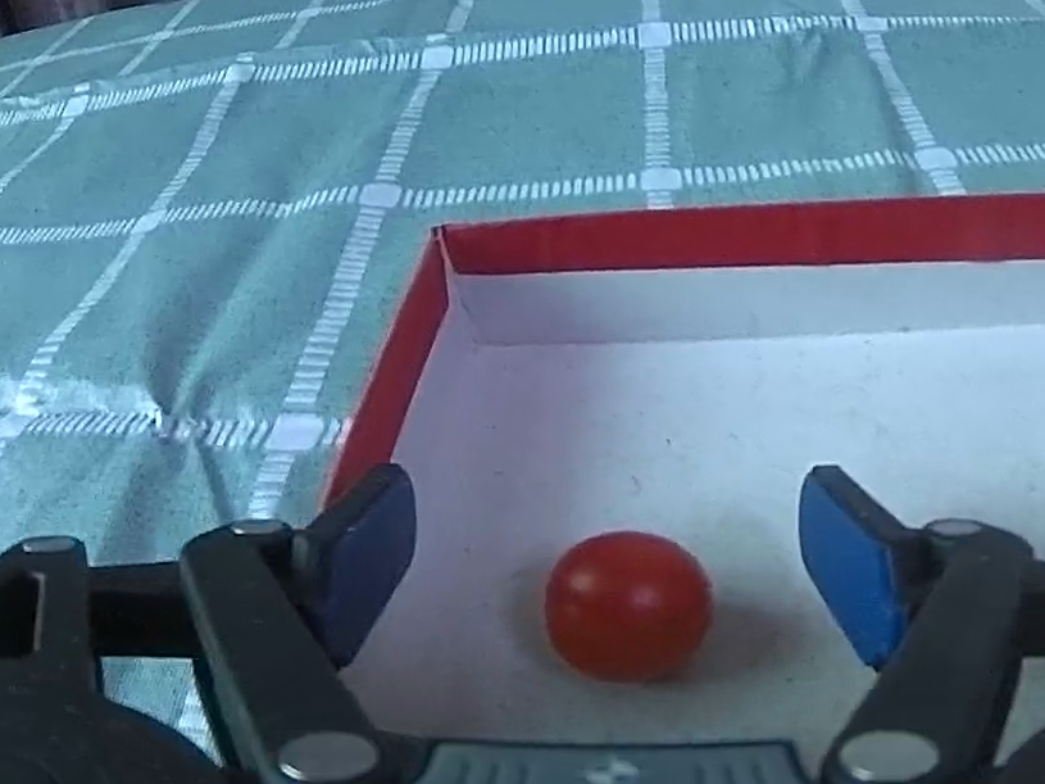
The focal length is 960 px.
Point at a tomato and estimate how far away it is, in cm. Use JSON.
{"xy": [626, 599], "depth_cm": 14.6}
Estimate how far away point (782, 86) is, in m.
0.345
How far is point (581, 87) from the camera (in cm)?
36.2
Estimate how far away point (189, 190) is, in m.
0.324
